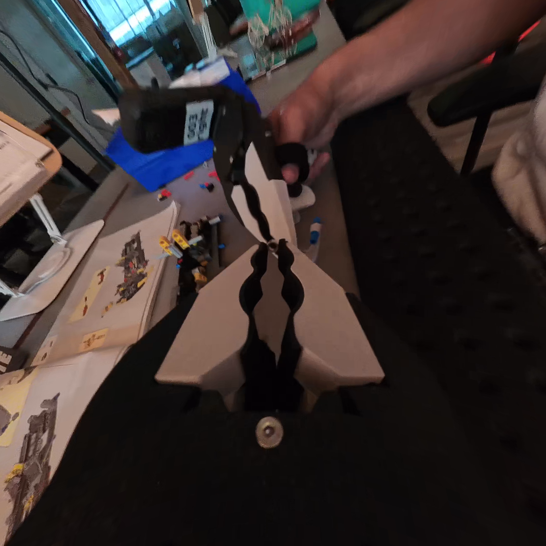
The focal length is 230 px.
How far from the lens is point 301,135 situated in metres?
0.210

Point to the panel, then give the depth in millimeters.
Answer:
(313, 236), 213 millimeters

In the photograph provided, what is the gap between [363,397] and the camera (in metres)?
0.060

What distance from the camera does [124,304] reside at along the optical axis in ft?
0.993

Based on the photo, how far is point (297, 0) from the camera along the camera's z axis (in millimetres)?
921

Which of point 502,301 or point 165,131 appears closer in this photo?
point 502,301

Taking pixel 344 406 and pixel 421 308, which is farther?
pixel 421 308

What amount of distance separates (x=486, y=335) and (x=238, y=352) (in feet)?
0.468

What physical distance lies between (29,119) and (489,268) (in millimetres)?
5320

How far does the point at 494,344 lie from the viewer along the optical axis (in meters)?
0.125

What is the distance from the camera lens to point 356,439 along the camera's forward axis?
0.049m

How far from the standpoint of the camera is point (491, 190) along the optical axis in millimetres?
247

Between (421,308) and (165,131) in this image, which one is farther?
(165,131)

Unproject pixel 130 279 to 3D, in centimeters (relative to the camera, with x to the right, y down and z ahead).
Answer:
(-20.7, 1.0, 33.3)

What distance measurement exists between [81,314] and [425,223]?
1.417 ft

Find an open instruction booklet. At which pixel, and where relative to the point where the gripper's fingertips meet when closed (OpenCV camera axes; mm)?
[124, 280], offset (-219, 26, 185)

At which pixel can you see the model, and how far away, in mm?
(192, 251), 264 mm

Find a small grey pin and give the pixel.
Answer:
[272,244]

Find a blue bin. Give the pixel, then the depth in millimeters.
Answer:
(165, 165), 462 millimeters

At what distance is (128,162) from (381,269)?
0.492 meters

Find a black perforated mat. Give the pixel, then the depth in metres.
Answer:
(428,266), 0.162 metres

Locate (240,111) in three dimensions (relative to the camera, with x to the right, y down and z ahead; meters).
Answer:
(-0.027, -0.135, 0.191)

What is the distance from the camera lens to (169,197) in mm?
451
